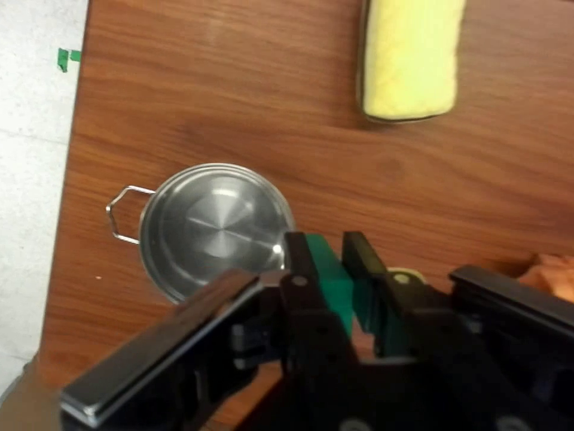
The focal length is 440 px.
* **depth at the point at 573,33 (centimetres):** 27.8
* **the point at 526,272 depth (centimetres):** 30.5
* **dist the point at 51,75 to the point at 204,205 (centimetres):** 93.8
